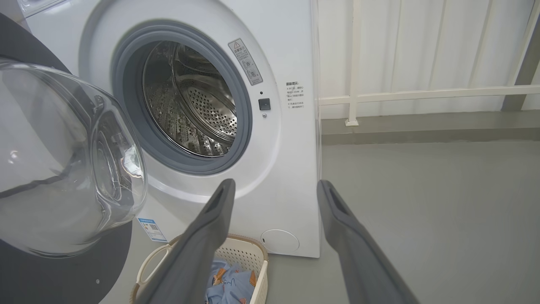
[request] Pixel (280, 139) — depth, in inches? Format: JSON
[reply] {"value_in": 15.5}
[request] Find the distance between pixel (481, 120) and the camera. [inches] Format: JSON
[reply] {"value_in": 38.5}
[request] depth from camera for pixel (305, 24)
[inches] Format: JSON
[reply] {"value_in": 11.4}
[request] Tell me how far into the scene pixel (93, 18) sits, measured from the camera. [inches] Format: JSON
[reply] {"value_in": 14.0}
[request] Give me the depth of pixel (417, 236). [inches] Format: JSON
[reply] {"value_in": 22.6}
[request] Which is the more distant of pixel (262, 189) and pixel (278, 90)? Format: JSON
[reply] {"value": "pixel (262, 189)"}
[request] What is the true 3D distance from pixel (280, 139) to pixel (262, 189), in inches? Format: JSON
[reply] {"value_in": 5.2}
